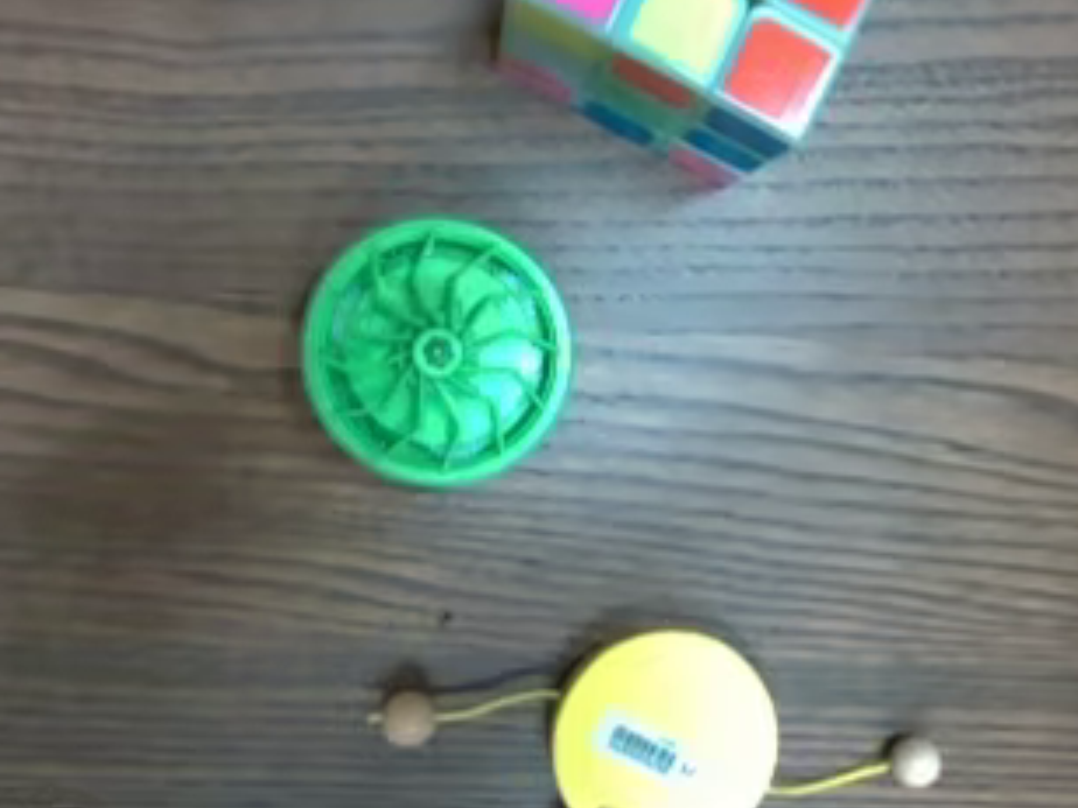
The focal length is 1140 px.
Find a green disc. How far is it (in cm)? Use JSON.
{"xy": [439, 355], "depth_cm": 21.6}
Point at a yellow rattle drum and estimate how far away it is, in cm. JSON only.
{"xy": [663, 750], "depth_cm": 24.7}
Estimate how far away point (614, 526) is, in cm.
25.0
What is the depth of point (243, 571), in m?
0.237
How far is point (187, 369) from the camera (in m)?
0.231
